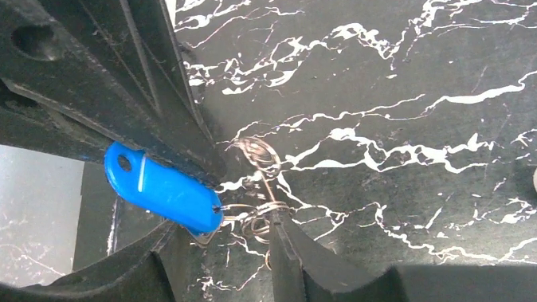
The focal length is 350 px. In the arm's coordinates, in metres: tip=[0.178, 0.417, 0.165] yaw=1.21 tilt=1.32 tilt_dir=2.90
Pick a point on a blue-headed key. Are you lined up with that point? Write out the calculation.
Blue-headed key: at (152, 185)
Spot straight below the gripper: (227, 217)
Error right in the picture ≈ 0.000 m
Error up in the picture ≈ -0.003 m
Picture right, in the arm's axes = (cos(yaw), sin(yaw)) = (cos(1.21), sin(1.21)) = (0.353, 0.936)
Picture up, in the arm's axes = (-sin(yaw), cos(yaw)) = (-0.936, 0.353)
Move = error right * picture right + error up * picture up = 0.000 * (0.353, 0.936) + (-0.003) * (-0.936, 0.353) = (0.003, -0.001) m
New position = tip + move = (0.178, 0.417) + (0.003, -0.001) = (0.181, 0.416) m
Length of the move = sqrt(0.003^2 + (-0.001)^2) = 0.003 m
Lined up (within 0.02 m)? 0.003 < 0.02, so yes
